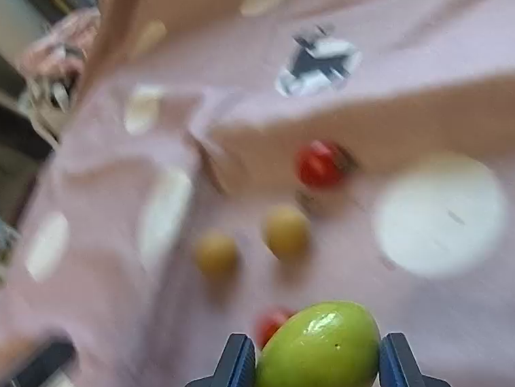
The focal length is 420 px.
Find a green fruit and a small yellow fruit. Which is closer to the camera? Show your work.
Green fruit: pixel (319, 366), depth: about 10.7 cm
Small yellow fruit: pixel (285, 222), depth: about 22.6 cm
Comparison: 10.7 < 22.6
Closer: green fruit
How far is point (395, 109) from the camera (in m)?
0.23
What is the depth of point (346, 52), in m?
0.30
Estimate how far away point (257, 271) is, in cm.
24.5
